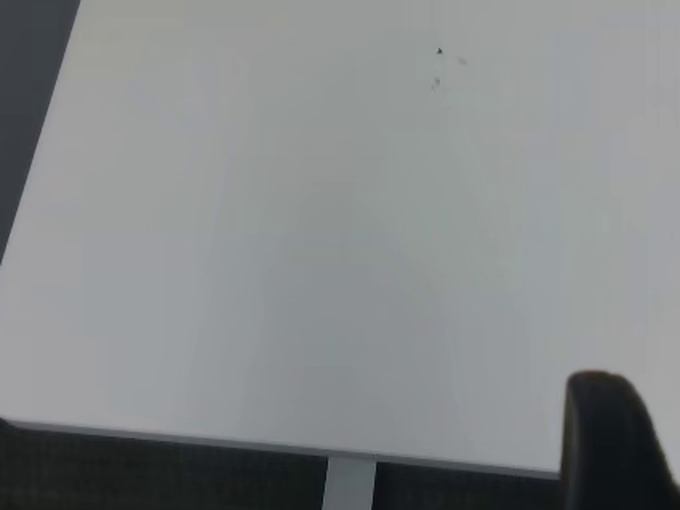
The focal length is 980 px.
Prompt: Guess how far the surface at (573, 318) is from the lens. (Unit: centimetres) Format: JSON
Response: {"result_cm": 51}

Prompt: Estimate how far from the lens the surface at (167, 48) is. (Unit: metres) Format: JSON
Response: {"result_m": 0.60}

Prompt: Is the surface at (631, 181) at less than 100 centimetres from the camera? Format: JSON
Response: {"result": true}

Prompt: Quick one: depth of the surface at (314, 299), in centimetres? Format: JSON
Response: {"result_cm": 53}

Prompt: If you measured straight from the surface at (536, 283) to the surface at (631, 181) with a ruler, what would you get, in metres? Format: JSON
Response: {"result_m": 0.08}

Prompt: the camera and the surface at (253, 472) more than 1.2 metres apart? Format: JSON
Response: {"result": true}

